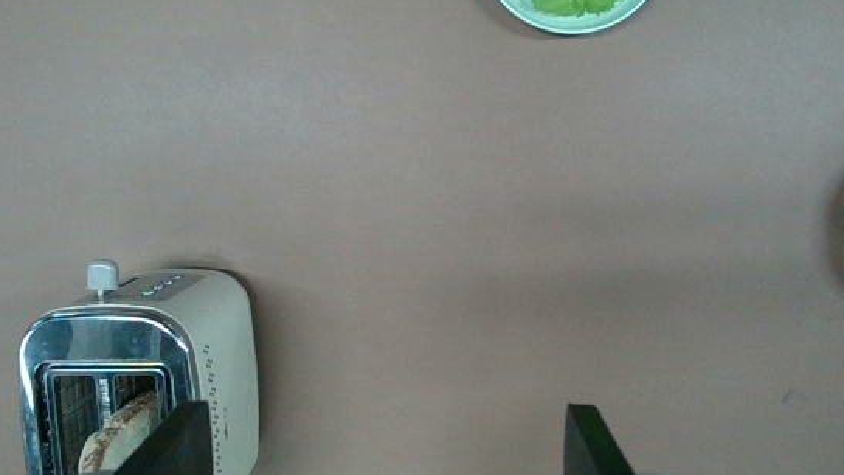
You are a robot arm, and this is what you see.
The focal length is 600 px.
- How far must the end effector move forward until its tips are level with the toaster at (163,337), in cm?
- roughly 32.9 cm
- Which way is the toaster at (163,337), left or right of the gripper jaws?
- left
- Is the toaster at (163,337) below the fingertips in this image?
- no
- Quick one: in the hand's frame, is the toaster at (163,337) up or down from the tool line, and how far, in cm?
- 7.1 cm down
